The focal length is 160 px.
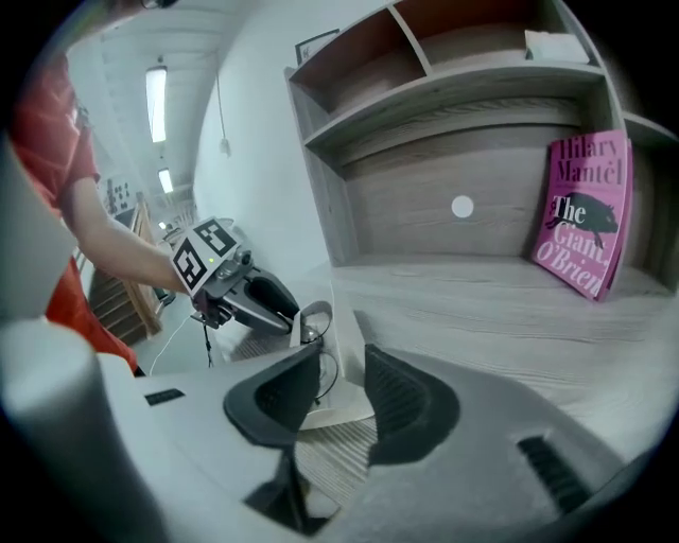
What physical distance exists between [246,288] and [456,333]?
28.1 centimetres

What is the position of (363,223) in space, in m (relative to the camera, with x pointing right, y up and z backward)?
(0.070, 0.138, -0.486)

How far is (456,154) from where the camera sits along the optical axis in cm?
25.9

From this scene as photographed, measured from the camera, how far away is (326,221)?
415mm

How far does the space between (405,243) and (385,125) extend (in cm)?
30.9

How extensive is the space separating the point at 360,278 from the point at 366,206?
23.2 centimetres

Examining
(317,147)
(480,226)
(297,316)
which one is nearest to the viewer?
(297,316)

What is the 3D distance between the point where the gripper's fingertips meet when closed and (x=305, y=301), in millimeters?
222

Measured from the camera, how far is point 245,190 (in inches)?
38.39

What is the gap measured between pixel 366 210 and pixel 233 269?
38.8 cm

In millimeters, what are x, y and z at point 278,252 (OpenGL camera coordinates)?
(-405, 94, -999)

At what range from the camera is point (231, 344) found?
0.755ft

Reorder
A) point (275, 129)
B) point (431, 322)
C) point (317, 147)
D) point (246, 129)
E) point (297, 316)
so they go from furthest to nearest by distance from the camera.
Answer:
point (246, 129) > point (275, 129) > point (317, 147) > point (297, 316) > point (431, 322)

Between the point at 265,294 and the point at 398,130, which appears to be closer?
the point at 265,294

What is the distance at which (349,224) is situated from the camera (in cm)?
49.0

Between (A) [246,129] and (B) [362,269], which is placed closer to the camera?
(B) [362,269]

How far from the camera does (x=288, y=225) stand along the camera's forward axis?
0.801 meters

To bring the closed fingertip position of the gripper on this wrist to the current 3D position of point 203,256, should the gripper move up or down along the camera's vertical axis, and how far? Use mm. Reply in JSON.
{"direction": "up", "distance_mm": 66}

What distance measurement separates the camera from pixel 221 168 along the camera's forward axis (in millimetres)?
1155

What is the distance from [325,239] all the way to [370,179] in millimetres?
212

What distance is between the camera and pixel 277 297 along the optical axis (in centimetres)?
25.5

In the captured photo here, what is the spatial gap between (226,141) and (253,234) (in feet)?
2.645

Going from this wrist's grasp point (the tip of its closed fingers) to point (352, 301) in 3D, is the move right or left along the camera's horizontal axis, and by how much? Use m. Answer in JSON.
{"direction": "right", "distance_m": 0.028}

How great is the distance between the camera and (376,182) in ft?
1.336

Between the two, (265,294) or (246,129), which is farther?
(246,129)

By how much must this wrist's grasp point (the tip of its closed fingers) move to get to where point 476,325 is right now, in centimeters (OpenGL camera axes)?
(17.3, -1.8, -4.8)

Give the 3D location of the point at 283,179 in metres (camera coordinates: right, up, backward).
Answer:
(-0.268, 0.413, -0.676)
